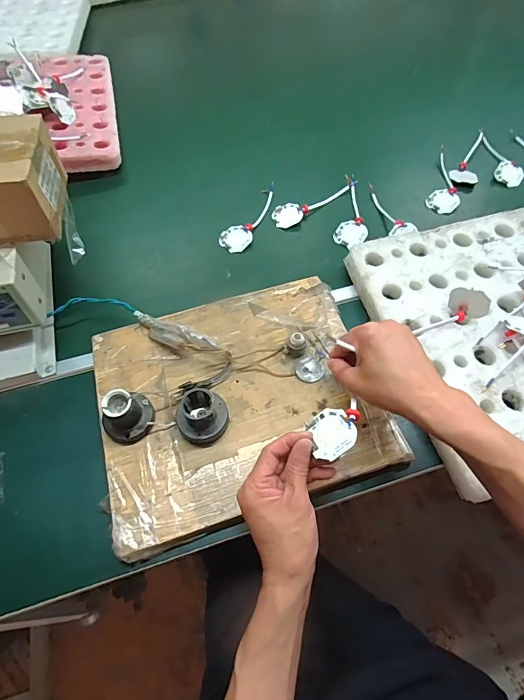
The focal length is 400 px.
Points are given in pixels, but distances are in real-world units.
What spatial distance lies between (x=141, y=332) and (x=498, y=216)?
1.831ft

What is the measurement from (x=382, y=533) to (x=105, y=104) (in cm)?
120.9

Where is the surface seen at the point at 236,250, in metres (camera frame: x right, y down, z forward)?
(-0.041, -0.158, 0.642)

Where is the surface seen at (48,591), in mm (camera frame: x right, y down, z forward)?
(-214, 241, 404)

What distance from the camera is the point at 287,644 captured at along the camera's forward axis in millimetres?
340

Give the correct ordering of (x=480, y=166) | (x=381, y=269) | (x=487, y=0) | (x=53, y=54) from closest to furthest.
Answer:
(x=381, y=269) < (x=480, y=166) < (x=53, y=54) < (x=487, y=0)

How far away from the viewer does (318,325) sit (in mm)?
541

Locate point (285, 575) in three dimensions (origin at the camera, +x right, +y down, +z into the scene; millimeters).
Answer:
(21, 194, 348)

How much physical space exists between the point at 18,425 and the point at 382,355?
435 mm

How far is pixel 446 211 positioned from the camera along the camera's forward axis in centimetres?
68.4

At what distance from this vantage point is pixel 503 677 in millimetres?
942

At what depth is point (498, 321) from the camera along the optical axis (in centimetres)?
51.3

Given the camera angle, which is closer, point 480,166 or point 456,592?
point 480,166

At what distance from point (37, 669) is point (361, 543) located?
808 millimetres

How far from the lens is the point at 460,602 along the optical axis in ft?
3.361

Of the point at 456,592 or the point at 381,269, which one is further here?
the point at 456,592

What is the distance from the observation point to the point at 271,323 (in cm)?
54.2

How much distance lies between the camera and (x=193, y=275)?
622mm

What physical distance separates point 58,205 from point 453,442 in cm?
50.6

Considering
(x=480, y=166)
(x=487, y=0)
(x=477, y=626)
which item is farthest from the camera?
(x=487, y=0)

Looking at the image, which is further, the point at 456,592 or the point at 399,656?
the point at 456,592

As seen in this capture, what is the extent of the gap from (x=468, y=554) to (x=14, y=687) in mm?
1173

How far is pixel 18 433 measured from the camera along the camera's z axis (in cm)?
48.9
